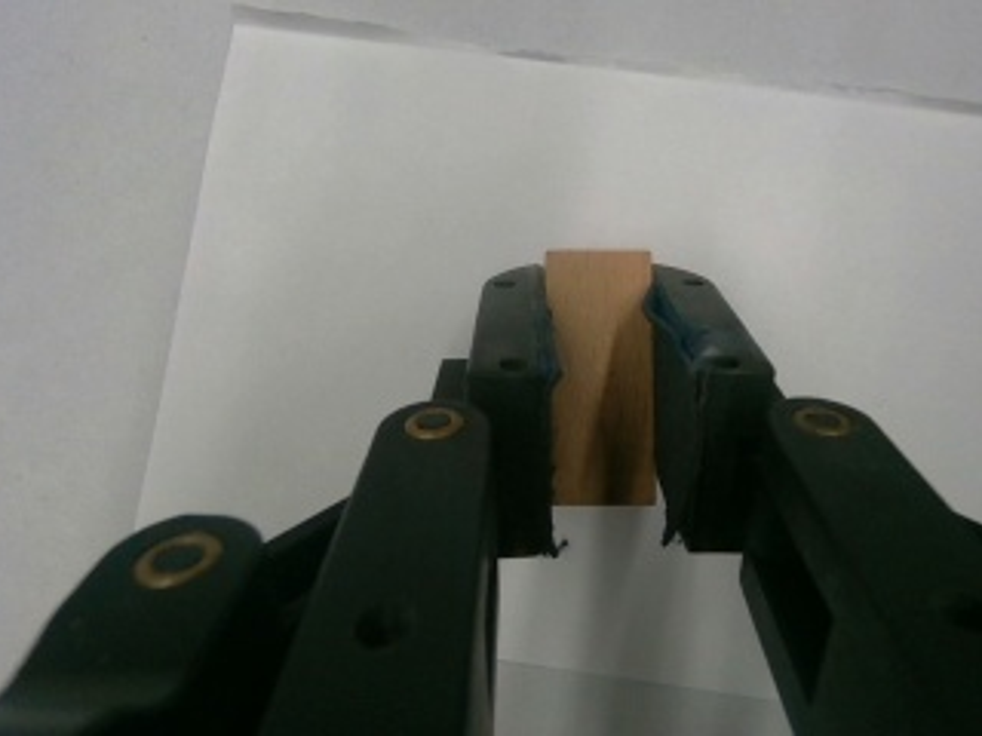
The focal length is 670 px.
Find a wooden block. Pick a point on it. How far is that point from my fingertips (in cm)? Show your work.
Where the fingertips would meet: pixel (588, 339), depth ≈ 10.8 cm
Wooden block: pixel (596, 280), depth ≈ 10.1 cm
Ahead = object depth - fingertip depth = 10.1 - 10.8 = -0.7 cm
Right of the fingertips ≈ 0.1 cm
Down from the fingertips ≈ -0.9 cm
Total distance = √(ahead² + right² + down²) = √((-0.7)² + 0.1² + (-0.9)²) = 1.1 cm
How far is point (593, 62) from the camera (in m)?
0.119
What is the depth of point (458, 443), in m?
0.074
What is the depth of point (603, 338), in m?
0.101
